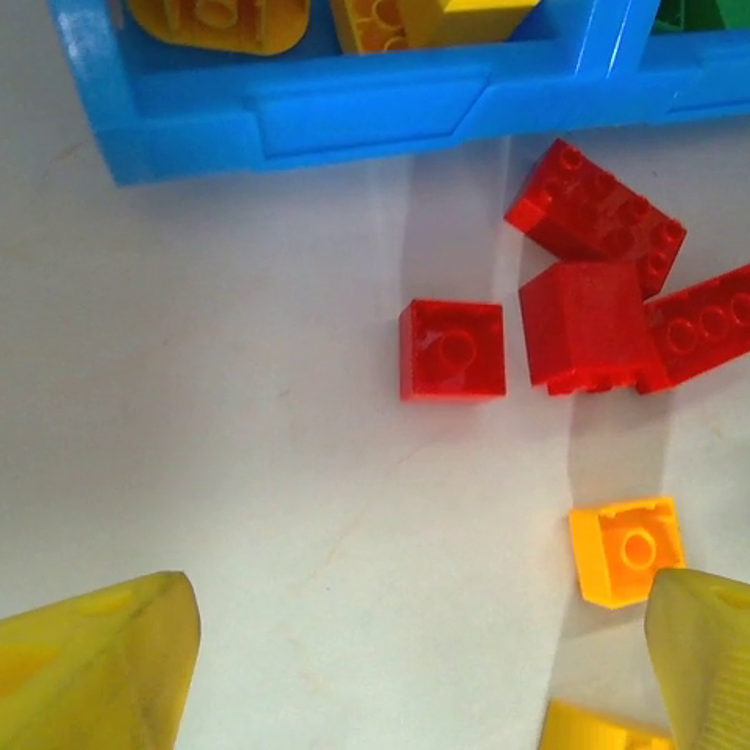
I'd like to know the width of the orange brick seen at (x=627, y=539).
0.036m
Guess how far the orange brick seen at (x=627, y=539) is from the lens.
0.206m
